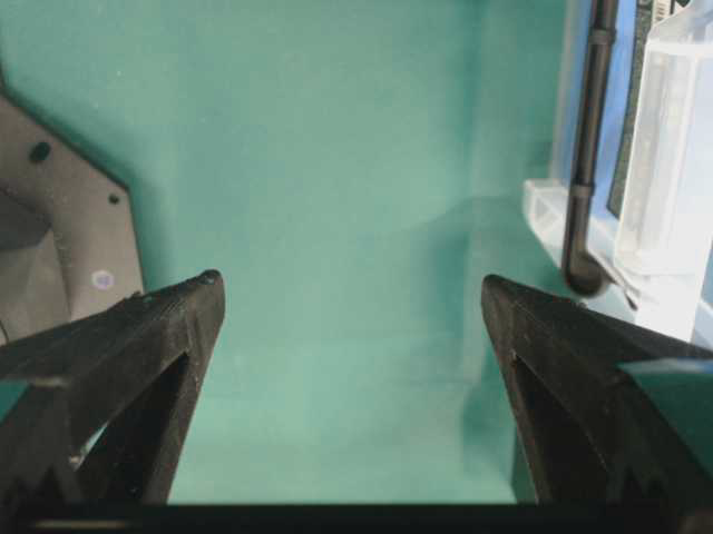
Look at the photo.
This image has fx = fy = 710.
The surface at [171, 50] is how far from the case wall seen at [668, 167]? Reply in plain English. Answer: About 233 mm.
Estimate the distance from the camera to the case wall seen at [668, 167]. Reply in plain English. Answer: It's 220 mm away.
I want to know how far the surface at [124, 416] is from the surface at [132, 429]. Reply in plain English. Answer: Around 3 mm.
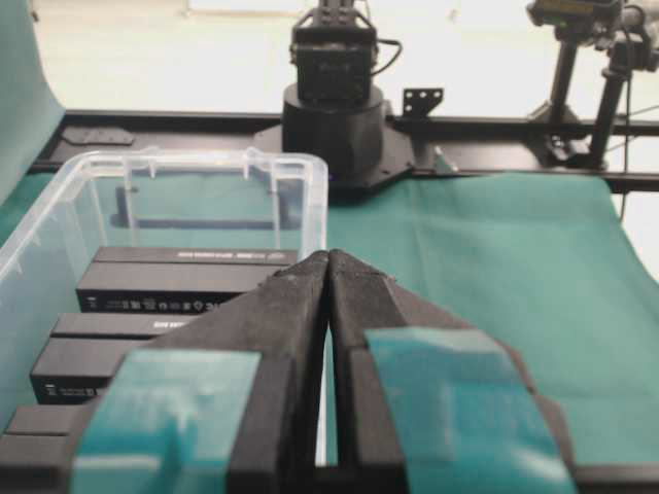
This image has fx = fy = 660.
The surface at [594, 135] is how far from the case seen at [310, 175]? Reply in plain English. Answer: About 461 mm.
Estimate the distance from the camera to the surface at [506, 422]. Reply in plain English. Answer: It's 80 mm away.
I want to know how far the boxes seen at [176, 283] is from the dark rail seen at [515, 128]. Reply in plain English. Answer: Around 547 mm.
